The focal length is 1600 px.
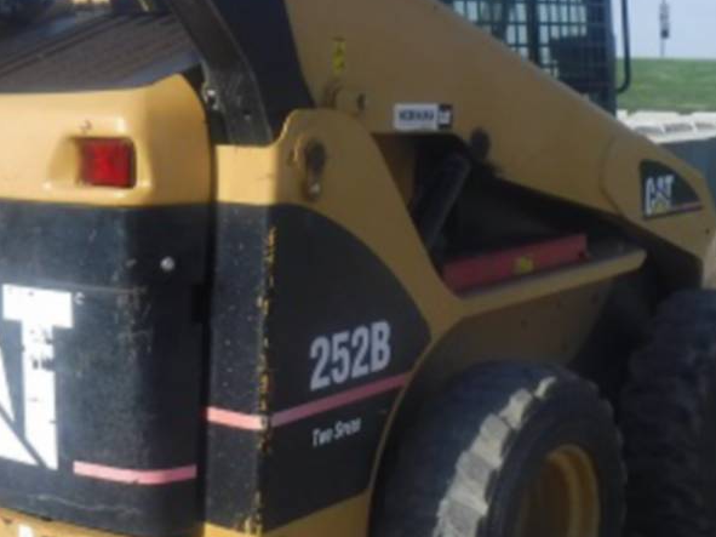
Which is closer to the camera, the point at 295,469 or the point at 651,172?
the point at 295,469

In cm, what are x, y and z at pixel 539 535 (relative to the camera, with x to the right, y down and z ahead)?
(53, 77, 464)

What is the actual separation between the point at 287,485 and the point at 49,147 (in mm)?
990

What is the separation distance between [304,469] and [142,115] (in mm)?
954

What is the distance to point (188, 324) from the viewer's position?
379 centimetres

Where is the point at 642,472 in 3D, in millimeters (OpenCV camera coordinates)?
(942, 674, 5307)

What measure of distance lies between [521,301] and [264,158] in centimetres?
130

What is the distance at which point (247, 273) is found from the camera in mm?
3756

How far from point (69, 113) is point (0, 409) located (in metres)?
0.79

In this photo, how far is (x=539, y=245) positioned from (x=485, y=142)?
0.55 meters

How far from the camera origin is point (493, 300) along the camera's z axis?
4612 mm

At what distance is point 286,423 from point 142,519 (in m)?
0.41

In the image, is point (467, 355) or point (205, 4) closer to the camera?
point (205, 4)

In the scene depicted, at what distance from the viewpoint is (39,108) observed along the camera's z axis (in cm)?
385

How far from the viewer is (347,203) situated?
395cm

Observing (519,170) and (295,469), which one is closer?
(295,469)

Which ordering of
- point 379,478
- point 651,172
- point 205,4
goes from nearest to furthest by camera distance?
point 205,4, point 379,478, point 651,172

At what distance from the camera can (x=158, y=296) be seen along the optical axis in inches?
147

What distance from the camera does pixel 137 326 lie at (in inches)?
147

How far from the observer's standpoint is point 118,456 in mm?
3817

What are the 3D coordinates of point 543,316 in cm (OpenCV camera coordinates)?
(58, 15, 501)

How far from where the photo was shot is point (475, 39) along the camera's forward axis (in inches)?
178

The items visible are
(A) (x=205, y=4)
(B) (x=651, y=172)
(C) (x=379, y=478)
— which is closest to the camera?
(A) (x=205, y=4)
